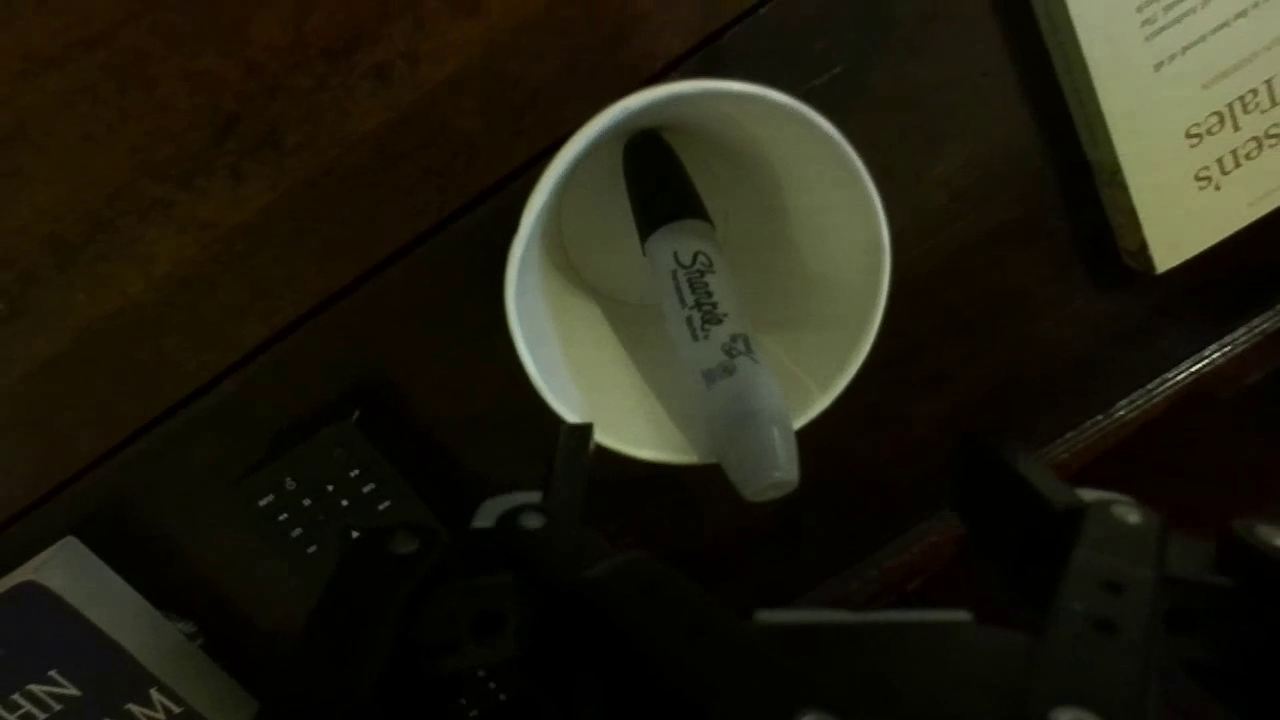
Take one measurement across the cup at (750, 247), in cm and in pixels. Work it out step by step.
True size ~ 8.9 cm
Edges: (513, 339), (879, 198)
Size in the image = sqrt((879 - 513)**2 + (339 - 198)**2) = 392 px
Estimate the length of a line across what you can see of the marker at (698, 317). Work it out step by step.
True size ~ 2.0 cm
Edges: (669, 329), (738, 303)
Size in the image = sqrt((738 - 669)**2 + (329 - 303)**2) = 74 px
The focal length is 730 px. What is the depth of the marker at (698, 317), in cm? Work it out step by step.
Depth = focal length * true size / size in the image = 730 * 2.0 / 74 = 19.7 cm
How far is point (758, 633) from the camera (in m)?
0.084
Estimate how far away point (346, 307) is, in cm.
27.0
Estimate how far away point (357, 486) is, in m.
0.260
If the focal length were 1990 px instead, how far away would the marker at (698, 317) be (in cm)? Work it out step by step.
Depth = focal length * true size / size in the image = 1990 * 2.0 / 74 = 53.8 cm
